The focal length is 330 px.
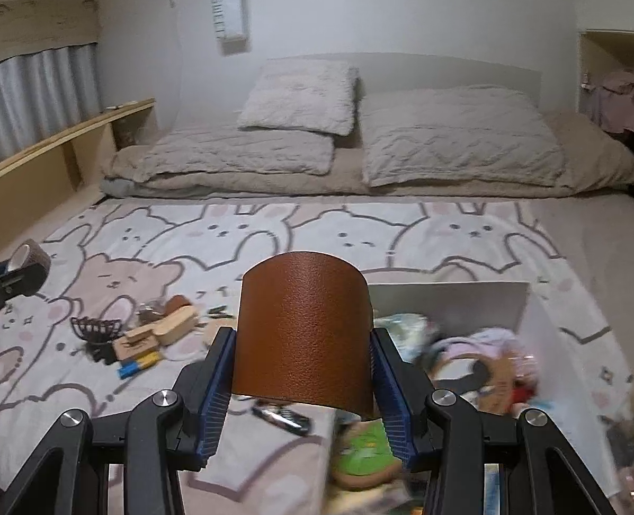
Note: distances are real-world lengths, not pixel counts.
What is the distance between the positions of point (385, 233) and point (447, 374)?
0.442m

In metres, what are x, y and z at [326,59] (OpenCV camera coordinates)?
(0.042, -0.760, 1.098)

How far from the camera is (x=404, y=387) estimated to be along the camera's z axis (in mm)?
81

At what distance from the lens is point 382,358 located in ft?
0.315

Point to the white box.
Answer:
(454, 299)

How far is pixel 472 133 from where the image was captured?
0.858m

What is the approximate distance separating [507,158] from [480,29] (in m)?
0.612

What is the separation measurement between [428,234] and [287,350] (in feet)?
2.204

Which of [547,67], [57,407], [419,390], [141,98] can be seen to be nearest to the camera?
[419,390]

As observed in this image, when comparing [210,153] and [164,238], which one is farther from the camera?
[210,153]

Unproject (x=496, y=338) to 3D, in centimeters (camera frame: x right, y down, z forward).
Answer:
(24.3, 11.0, 38.7)

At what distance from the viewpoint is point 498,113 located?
0.878 m

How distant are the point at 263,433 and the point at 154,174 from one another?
908 mm

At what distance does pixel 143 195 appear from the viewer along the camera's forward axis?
987 mm

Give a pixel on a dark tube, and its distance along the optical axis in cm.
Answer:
(282, 415), 36.5 cm

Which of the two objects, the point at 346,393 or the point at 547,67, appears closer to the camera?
the point at 346,393

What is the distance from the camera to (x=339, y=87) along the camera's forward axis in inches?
39.42

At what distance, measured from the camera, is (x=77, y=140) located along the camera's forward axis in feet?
3.369

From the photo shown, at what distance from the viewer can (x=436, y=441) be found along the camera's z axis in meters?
0.064
